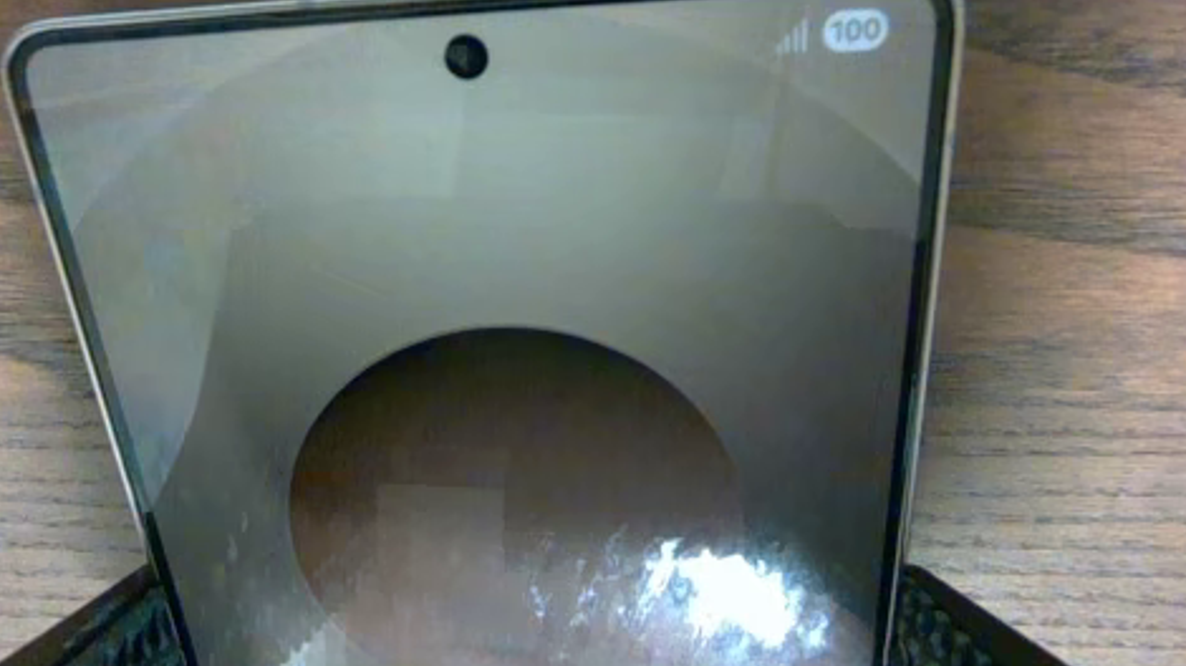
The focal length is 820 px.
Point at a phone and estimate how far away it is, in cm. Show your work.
Pixel: (493, 235)
Opposite edges: (105, 408), (924, 362)
Size in pixels = sqrt((924 - 105)^2 + (408 - 362)^2) = 820 px
Actual size ≈ 8.2 cm
Depth = focal length * actual size / size in pixels = 820 * 8.2 / 820 = 8.2 cm
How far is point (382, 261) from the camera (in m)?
0.076
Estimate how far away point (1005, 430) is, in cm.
8.6
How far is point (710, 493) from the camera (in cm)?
8.5
